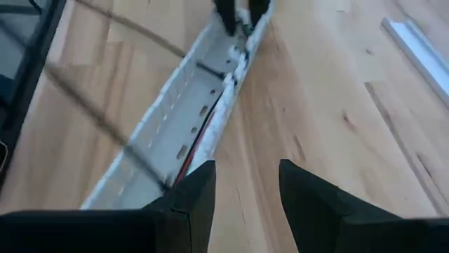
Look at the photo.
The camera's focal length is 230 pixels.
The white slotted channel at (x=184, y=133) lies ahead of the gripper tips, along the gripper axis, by 101 millimeters.
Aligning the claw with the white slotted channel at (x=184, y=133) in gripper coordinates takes 49 millimeters to the left and 25 millimeters down.
